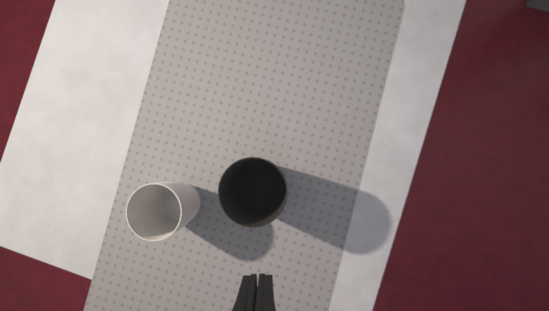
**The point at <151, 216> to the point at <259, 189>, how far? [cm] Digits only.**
12.4

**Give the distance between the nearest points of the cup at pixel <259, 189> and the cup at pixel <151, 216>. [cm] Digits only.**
4.1

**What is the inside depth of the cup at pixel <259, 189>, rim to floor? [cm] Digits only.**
7.4

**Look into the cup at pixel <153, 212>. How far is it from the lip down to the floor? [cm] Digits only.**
6.4

